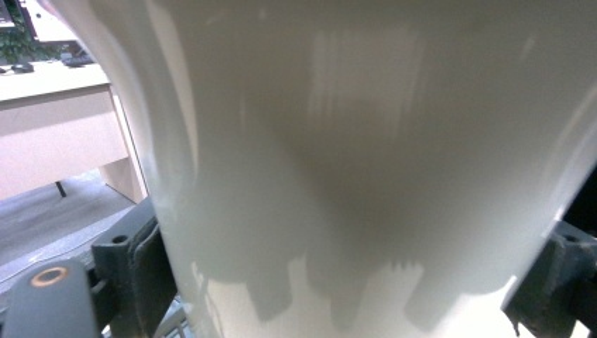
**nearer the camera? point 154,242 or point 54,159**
point 154,242

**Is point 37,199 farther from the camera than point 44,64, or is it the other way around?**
point 37,199

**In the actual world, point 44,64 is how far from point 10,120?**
~1.2 ft

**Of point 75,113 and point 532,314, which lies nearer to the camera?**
point 532,314

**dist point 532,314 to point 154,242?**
~0.3 ft

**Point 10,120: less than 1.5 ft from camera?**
no

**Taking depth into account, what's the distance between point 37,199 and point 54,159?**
~2.6 ft

